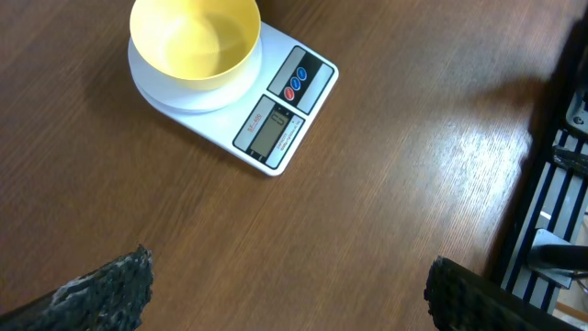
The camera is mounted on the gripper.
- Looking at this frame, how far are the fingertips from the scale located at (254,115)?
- 25.1cm.
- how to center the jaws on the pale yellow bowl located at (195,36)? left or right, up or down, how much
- 10.6cm to the left, 5.7cm up.
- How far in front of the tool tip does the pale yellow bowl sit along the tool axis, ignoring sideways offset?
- 27.7cm.
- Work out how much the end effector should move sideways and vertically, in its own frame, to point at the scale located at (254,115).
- 4.4cm to the left, 2.2cm down.
